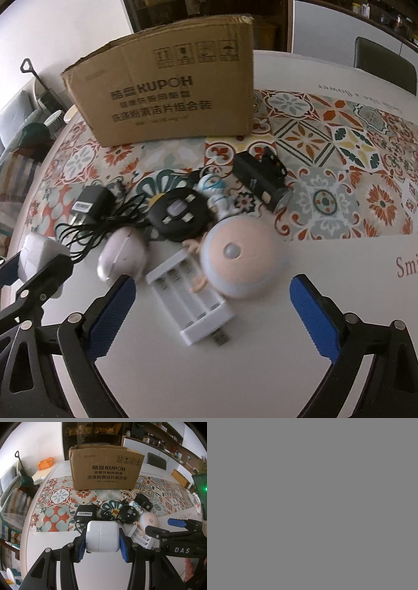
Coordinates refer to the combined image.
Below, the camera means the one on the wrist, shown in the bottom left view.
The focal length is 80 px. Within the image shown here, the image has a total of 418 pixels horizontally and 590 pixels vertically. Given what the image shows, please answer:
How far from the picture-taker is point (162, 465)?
2.163ft

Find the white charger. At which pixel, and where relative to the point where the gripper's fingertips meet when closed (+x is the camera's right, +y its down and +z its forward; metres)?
[102, 536], offset (0.000, -0.002, -0.037)

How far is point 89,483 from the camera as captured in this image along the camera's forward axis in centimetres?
25.6

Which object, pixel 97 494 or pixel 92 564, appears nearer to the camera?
pixel 92 564

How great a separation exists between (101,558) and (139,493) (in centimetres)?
27.5

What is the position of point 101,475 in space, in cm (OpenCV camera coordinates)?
(-0.4, -10.9, 23.5)

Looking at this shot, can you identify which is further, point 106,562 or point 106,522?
point 106,562

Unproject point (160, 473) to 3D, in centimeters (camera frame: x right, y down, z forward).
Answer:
(52.5, -33.1, 52.8)

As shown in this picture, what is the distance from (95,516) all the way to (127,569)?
15.2cm

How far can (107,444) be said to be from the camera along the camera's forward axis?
708mm

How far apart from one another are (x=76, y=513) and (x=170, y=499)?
1.468 ft

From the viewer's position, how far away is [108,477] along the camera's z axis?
243 millimetres

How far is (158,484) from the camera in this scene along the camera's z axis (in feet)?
1.258

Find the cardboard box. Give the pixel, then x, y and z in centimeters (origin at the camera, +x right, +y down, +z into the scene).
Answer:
[104, 468], at (0.7, -12.4, 21.6)

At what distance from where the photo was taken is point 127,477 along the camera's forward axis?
0.811 feet

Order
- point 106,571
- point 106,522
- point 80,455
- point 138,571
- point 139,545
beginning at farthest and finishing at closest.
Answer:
point 80,455, point 106,571, point 106,522, point 139,545, point 138,571

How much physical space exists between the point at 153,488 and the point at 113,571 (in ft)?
1.320

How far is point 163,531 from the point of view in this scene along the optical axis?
9.0cm

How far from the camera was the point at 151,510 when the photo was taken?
24.8 centimetres
